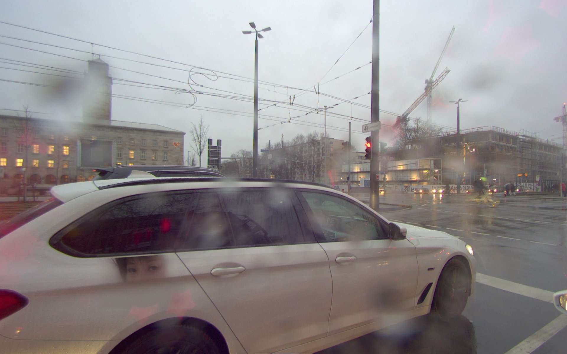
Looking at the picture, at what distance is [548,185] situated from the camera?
65.2 m

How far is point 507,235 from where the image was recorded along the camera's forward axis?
787 cm

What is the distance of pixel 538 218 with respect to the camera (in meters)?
11.1

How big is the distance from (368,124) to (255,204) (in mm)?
13521

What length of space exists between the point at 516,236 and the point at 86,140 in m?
54.2

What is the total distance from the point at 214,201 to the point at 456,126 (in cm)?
5346

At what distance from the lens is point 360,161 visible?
1514 centimetres

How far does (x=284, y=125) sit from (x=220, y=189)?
21.7m

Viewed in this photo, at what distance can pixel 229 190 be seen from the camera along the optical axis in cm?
219

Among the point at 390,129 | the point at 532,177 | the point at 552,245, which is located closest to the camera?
the point at 552,245

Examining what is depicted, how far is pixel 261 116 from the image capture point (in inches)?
913

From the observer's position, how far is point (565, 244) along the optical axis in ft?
22.6

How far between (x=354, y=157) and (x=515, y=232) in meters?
8.07

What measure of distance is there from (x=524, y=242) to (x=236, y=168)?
7918mm

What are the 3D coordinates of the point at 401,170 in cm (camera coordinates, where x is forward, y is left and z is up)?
(7891, -3131, 219)

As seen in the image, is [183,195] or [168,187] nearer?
[168,187]

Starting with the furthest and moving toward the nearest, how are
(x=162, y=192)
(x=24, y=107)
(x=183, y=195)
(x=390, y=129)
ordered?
(x=24, y=107) → (x=390, y=129) → (x=183, y=195) → (x=162, y=192)

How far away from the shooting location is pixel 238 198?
2.22m

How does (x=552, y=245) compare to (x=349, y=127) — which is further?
(x=349, y=127)

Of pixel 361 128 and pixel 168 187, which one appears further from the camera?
pixel 361 128

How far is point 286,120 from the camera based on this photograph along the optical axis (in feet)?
76.2

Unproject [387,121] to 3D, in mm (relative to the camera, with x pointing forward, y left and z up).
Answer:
(14224, -4955, 2708)

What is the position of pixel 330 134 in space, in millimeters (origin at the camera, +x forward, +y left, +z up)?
(15304, -2330, 2274)
